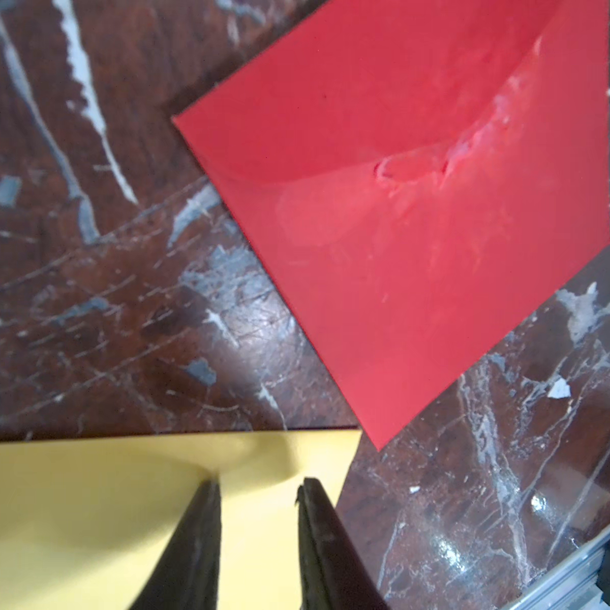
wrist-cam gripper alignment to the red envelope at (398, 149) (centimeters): 3 right and 8 up
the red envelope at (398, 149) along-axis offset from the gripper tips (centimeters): 2
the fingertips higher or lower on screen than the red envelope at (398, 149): lower
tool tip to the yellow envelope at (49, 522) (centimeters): 5
